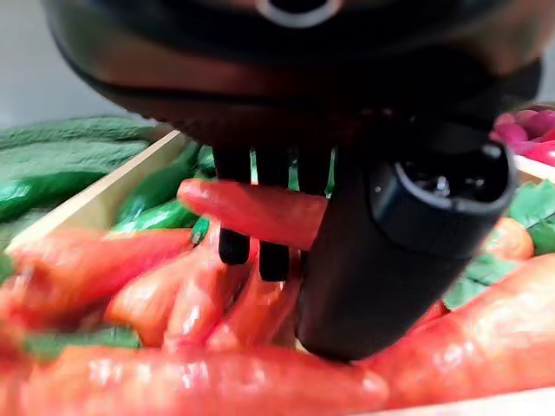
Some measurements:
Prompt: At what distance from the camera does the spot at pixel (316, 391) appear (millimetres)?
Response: 82 mm

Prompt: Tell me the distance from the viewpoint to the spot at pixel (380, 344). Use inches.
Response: 3 in

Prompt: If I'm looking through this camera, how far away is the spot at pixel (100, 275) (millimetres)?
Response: 126 mm

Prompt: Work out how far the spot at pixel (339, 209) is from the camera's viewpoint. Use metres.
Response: 0.06 m

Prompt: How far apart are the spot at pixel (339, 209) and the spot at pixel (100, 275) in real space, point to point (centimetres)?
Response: 12 cm

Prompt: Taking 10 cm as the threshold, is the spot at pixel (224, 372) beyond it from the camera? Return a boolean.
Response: false

